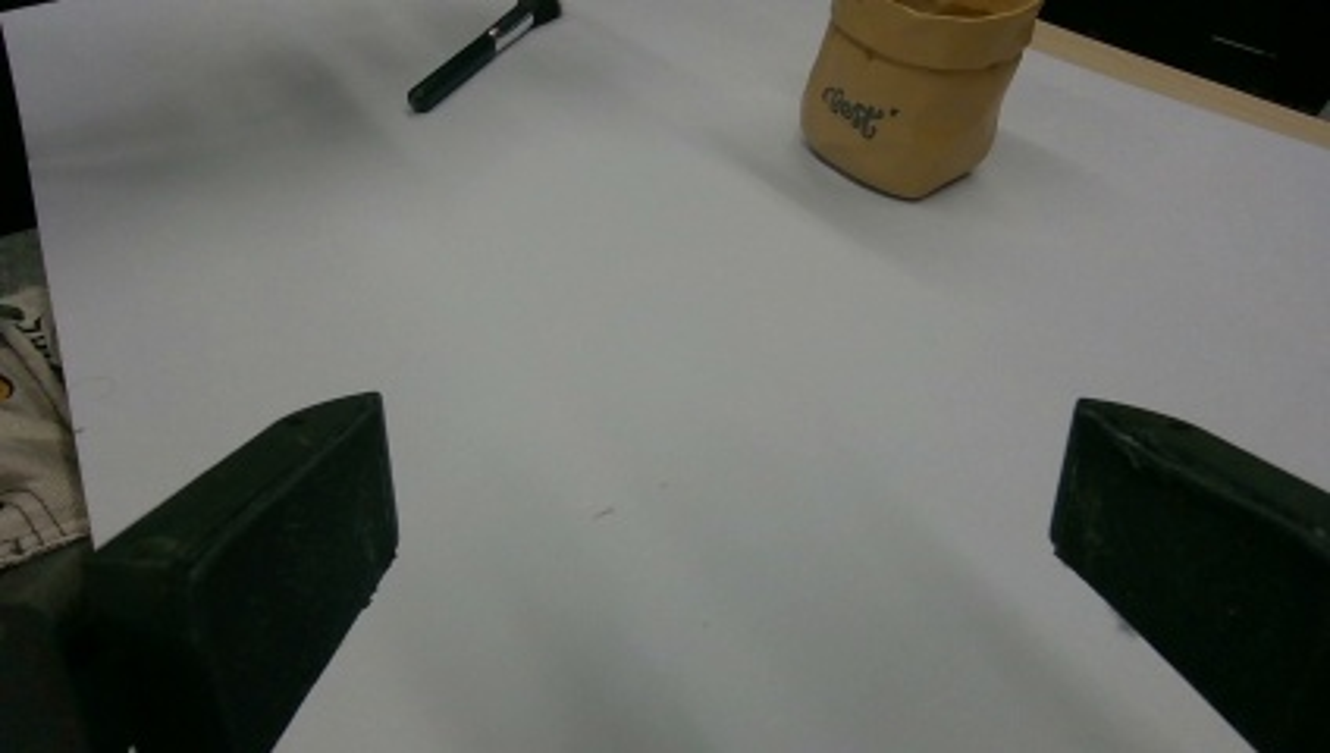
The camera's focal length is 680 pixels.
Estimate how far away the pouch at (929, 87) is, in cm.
27.3
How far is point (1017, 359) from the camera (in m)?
0.230
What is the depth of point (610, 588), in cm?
17.5
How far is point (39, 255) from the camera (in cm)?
28.2
